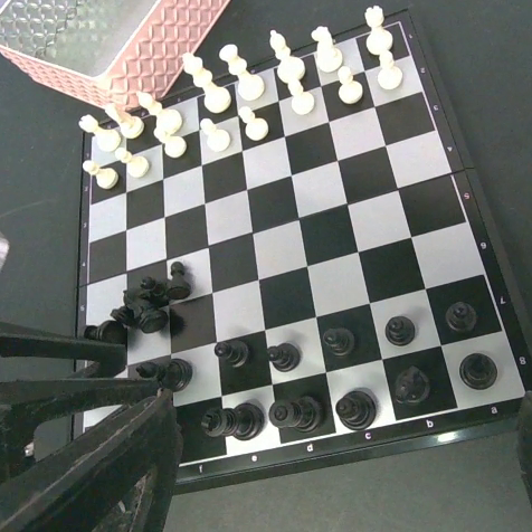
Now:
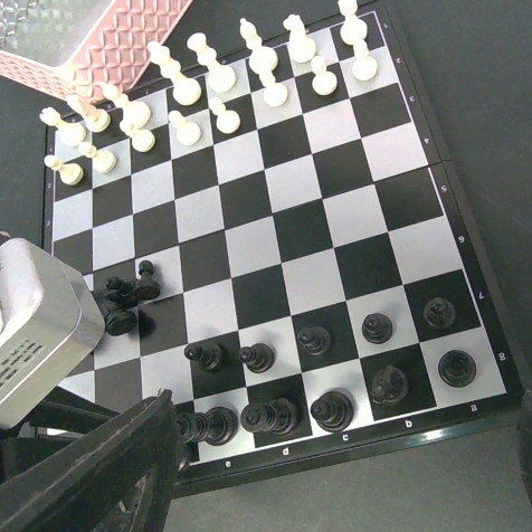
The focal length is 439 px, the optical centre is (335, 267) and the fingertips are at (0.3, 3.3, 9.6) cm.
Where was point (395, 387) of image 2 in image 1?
[417, 388]
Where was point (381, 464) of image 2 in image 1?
[403, 462]
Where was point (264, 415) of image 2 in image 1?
[291, 411]
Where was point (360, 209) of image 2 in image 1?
[384, 215]
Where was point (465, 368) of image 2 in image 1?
[486, 370]
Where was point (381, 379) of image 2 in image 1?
[404, 380]
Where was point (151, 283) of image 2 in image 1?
[182, 283]
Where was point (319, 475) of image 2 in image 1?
[341, 472]
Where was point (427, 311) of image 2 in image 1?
[449, 315]
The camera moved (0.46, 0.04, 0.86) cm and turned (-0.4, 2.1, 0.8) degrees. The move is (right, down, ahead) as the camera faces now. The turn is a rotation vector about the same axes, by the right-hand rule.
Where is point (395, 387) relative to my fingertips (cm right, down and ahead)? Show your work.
Match in image 1: (417, 388)
Lens distortion: small
Without the rotation = (417, 388) rotated by (0.4, -2.1, -0.8) degrees = (402, 383)
Disparity in x = 402 - 395 = 7 px, too small to triangulate
Depth ~ 19.9 cm
Right of the camera = (x - centre x) * depth / focal length = (395 - 335) * 19.9 / 439 = 2.7 cm
Down from the camera = (y - centre y) * depth / focal length = (387 - 267) * 19.9 / 439 = 5.4 cm
Offset = (right, down, depth) - fingertips = (2.7, 5.4, 19.9) - (0.3, 3.3, 9.6) = (2.4, 2.1, 10.3) cm
Between the fingers? no
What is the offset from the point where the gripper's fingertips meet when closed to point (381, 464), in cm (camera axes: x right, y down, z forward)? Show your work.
Match in image 1: (403, 462)
Lens distortion: small
Without the rotation = (403, 462) rotated by (0.4, -2.1, -0.8) degrees = (389, 457)
Disparity in x = 389 - 381 = 8 px, too small to triangulate
Depth ~ 22.1 cm
Right of the camera = (x - centre x) * depth / focal length = (381 - 335) * 22.1 / 439 = 2.3 cm
Down from the camera = (y - centre y) * depth / focal length = (464 - 267) * 22.1 / 439 = 9.9 cm
Offset = (right, down, depth) - fingertips = (2.3, 9.9, 22.1) - (0.3, 3.3, 9.6) = (2.0, 6.6, 12.5) cm
Between the fingers? no
